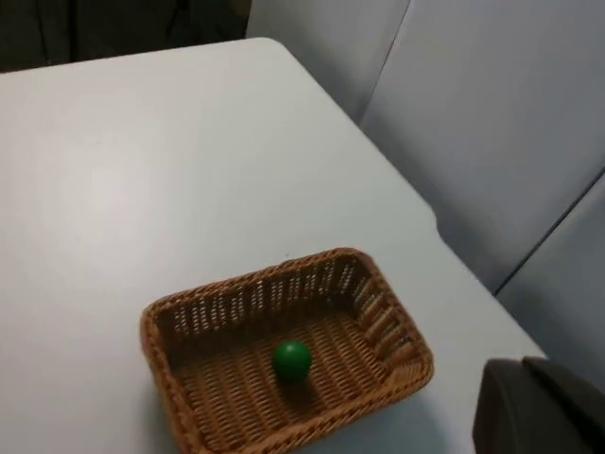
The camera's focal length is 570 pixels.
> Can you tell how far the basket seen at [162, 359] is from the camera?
57.0 cm
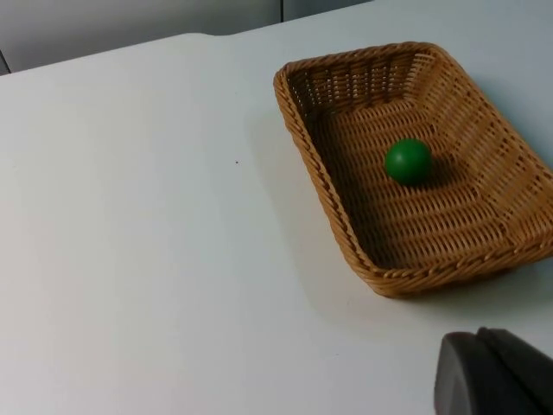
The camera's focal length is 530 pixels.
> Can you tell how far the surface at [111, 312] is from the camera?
45.3 cm
